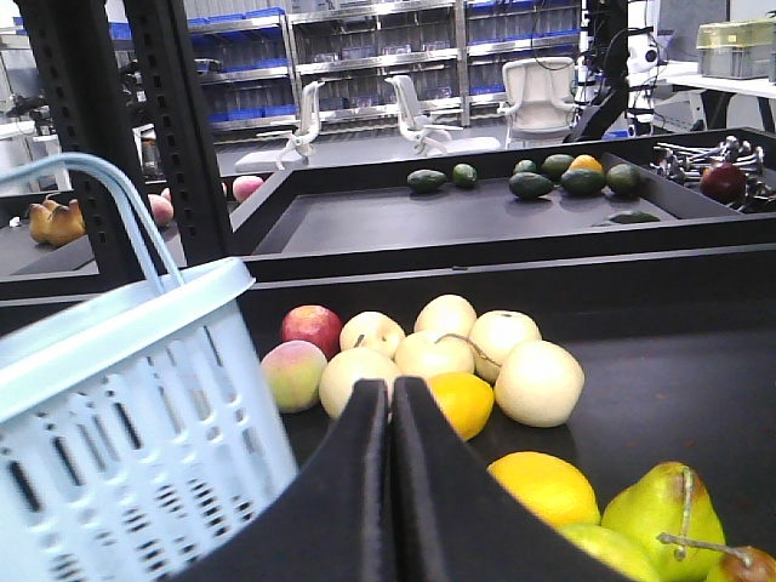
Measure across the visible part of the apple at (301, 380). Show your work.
Actual size: about 7.6 cm
Edges: (284, 342), (312, 405)
Apparent size = sqrt((312 - 284)^2 + (405 - 342)^2) = 69 px
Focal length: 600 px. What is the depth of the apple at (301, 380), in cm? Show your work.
Distance from the camera = focal length * actual size / apparent size = 600 * 7.6 / 69 = 66.1 cm
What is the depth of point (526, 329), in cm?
63.7
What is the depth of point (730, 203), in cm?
111.4
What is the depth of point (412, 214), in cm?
132.7
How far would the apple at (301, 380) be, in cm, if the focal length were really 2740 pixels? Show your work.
Distance from the camera = focal length * actual size / apparent size = 2740 * 7.6 / 69 = 301.8 cm
